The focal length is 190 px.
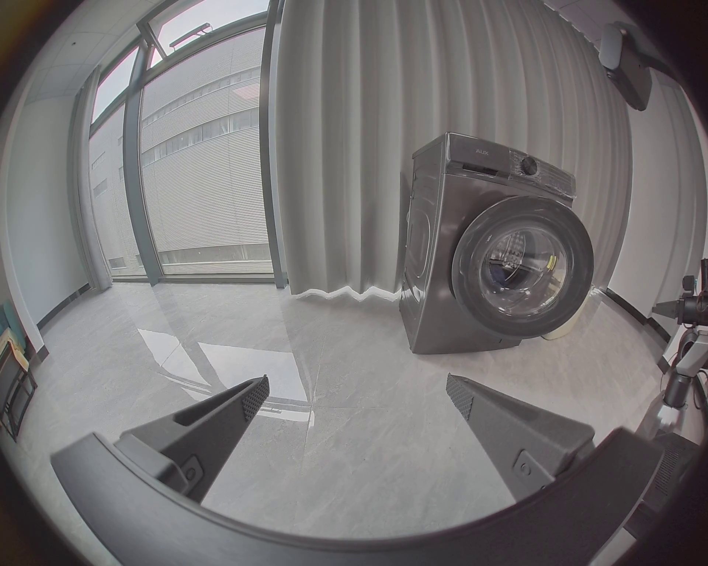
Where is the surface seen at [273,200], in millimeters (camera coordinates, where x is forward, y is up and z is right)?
(1030, 486, -473)

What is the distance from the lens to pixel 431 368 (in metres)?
0.720

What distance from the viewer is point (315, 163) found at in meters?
0.878

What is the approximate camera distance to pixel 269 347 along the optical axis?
0.821m

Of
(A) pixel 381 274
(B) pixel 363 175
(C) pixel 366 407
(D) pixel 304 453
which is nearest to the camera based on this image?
(D) pixel 304 453

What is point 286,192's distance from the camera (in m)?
0.935

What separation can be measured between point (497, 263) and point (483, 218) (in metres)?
0.262

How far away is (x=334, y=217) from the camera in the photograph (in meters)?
1.029

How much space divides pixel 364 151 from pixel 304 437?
3.998ft

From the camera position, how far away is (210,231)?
1258 mm

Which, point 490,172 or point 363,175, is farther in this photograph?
point 363,175

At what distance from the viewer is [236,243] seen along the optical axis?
4.320 ft

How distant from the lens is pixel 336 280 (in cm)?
121.9

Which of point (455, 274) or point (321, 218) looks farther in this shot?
point (321, 218)

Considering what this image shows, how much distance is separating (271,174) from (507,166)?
111.2 cm

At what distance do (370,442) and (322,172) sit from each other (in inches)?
45.13

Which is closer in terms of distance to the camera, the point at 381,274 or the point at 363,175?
the point at 363,175

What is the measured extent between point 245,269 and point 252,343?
826 millimetres

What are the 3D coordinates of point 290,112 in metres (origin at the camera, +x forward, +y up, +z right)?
(0.745, 0.862, -0.322)

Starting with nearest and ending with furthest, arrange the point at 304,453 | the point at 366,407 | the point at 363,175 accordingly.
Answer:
the point at 304,453 → the point at 366,407 → the point at 363,175

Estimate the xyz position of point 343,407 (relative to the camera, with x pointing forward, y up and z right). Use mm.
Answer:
(578, -426, -35)

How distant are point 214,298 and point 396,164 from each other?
4.779ft

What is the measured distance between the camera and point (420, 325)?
69.9 centimetres
